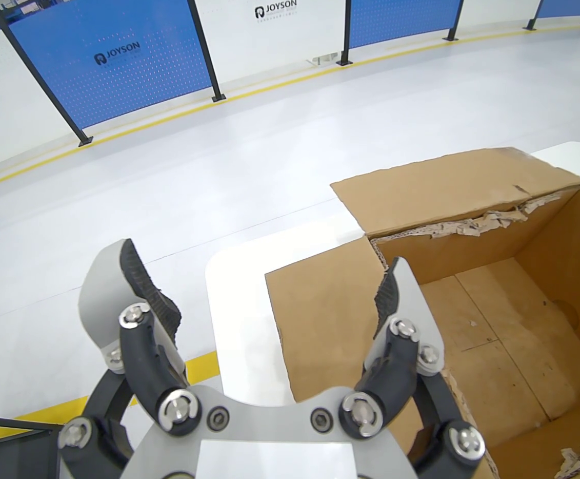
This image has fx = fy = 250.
Operator: How far is the point at 254,7 from where the picture was taken in m?
Robot: 2.09 m
Operator: I'd like the distance from the camera to the point at 361,459. I need it in m.
Robot: 0.07 m
Operator: Depth ordering question: the point at 465,7 in front of the point at 246,291 relative to the camera? (yes/no)
Robot: No
Operator: Distance between the point at 387,49 and the point at 246,291 please
I need it in m.
Robot: 3.46 m
Operator: What's the depth to the point at 387,49 in m?
Robot: 2.81 m
Operator: From where the camera stands, is the point at 374,60 or the point at 45,267 closer?
Robot: The point at 45,267
Operator: What's the spatial distance between the point at 254,7 and the point at 361,459 in m?
Robot: 2.93 m
